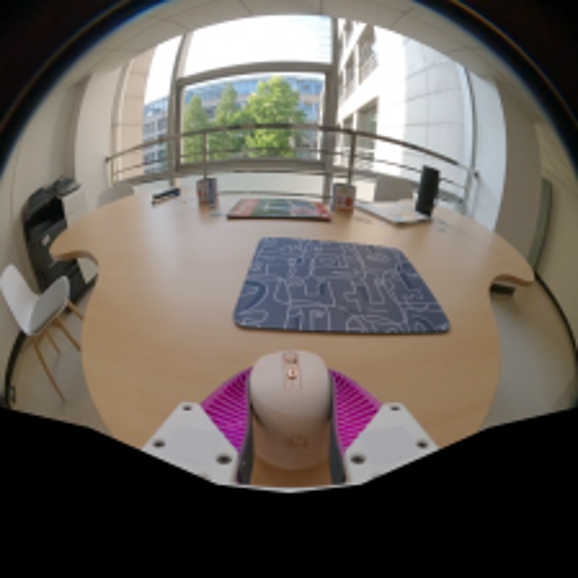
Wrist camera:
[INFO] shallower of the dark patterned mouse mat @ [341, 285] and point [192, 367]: Point [192, 367].
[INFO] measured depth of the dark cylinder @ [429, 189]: 718 mm.
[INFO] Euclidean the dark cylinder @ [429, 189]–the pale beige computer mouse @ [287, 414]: 957 mm.
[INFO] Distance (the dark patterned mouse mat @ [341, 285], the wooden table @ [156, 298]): 281 mm.
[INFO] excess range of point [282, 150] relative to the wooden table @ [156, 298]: 1480 mm.
